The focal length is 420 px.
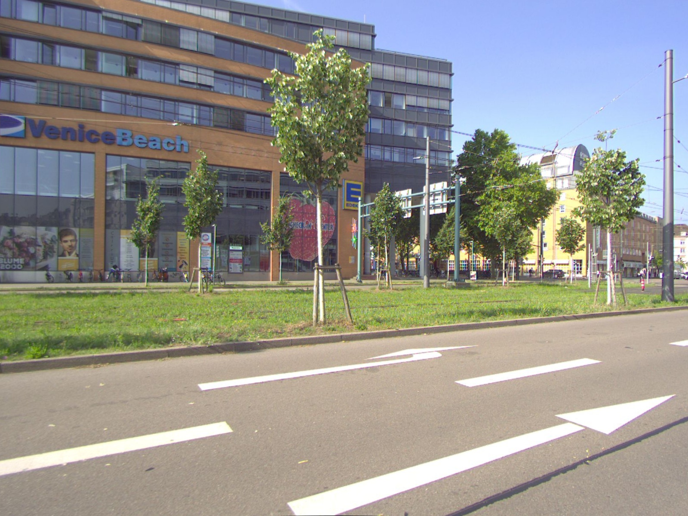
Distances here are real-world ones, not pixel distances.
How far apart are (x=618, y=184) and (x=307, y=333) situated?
12.8 meters

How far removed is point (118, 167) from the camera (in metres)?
35.8

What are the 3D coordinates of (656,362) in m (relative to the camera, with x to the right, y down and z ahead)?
(4.71, 1.51, 6.51)

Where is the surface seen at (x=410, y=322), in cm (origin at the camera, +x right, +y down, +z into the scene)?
(142, 134, 915)

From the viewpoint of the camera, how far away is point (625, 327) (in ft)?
32.3

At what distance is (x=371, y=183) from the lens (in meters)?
50.8

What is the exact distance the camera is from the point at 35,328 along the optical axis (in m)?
8.47

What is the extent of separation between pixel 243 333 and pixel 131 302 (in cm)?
890

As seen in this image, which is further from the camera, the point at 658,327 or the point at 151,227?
the point at 151,227

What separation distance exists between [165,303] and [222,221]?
85.7 feet

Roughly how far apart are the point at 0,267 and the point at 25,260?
5.62ft

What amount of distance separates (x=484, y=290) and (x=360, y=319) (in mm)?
17993

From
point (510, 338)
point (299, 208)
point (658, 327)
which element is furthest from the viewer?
point (299, 208)

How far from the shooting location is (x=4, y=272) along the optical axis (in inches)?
1299

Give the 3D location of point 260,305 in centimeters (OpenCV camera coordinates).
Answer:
(-290, 159, 1467)

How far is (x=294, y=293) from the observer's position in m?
20.2

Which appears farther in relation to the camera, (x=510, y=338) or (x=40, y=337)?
(x=510, y=338)

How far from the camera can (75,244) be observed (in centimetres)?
3452

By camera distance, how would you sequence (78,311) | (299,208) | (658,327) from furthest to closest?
(299,208), (78,311), (658,327)

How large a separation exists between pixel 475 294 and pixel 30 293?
63.9 ft

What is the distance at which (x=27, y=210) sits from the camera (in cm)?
3335

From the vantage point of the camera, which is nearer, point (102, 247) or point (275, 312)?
point (275, 312)

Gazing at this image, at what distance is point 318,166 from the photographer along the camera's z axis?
30.1 feet
